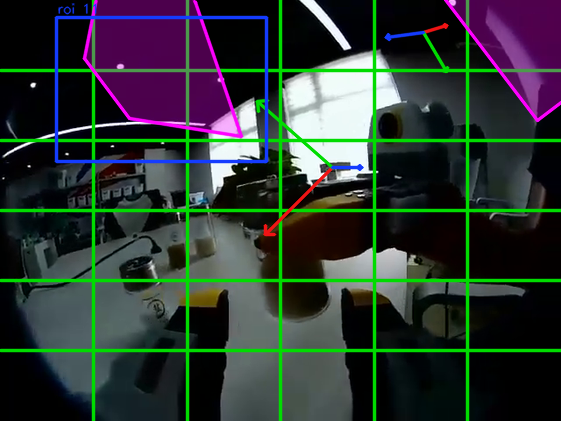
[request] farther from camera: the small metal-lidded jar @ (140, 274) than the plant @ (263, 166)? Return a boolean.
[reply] false
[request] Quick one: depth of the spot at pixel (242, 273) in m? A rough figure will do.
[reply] 0.30
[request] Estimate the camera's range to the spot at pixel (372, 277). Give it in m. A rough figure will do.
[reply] 0.23
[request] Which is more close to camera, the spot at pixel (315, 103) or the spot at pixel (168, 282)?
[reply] spot at pixel (168, 282)
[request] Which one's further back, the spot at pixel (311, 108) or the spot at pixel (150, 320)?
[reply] spot at pixel (311, 108)
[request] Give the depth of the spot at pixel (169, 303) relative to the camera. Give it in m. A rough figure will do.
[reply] 0.20
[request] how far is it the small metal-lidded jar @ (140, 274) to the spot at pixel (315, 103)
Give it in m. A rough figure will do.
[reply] 2.77
